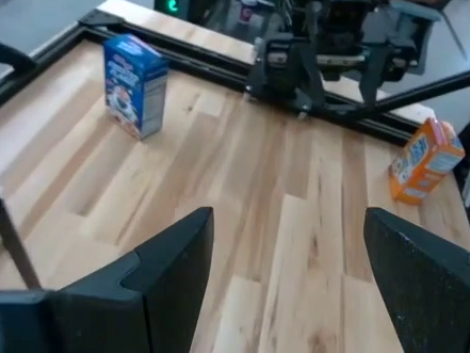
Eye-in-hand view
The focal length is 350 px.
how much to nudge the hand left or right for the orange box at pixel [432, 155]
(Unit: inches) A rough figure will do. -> The left/right gap between the gripper fingers and the orange box at pixel [432, 155] measures 9 inches right.
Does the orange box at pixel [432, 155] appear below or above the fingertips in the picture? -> In the picture, the orange box at pixel [432, 155] is above the fingertips.
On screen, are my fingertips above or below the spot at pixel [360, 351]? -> The fingertips appear above the spot at pixel [360, 351] in the 2D image.
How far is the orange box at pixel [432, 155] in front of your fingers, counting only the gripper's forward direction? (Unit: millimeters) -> Looking down the gripper's axis, the fingertips are behind the orange box at pixel [432, 155] by 368 millimeters.
